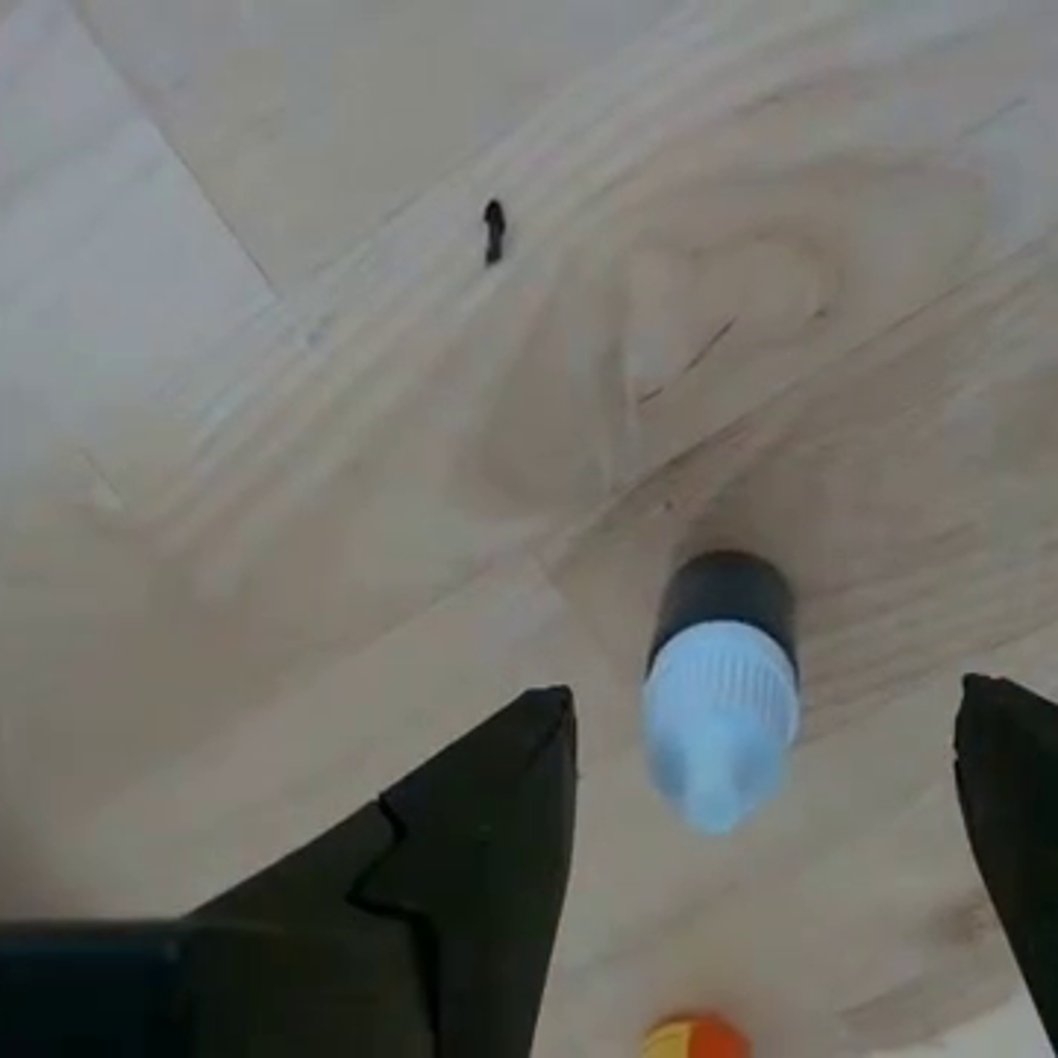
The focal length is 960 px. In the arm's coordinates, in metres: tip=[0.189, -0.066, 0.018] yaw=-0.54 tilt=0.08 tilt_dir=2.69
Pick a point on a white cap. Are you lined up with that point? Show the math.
White cap: at (721, 683)
Spot straight below the gripper: (757, 704)
Offset right in the picture ~ -0.004 m
Offset up in the picture ~ 0.005 m
Picture right, in the arm's axes = (cos(yaw), sin(yaw)) = (cos(-0.54), sin(-0.54)) = (0.858, -0.514)
Picture up, in the arm's axes = (-sin(yaw), cos(yaw)) = (0.514, 0.858)
Move = offset right * picture right + offset up * picture up = -0.004 * (0.858, -0.514) + 0.005 * (0.514, 0.858) = (-0.001, 0.006) m
Goal = tip + move = (0.189, -0.066) + (-0.001, 0.006) = (0.188, -0.060) m
Length of the move = sqrt((-0.001)**2 + 0.006**2) = 0.006 m
Lined up (within 0.02 m)? 0.006 < 0.02, so yes
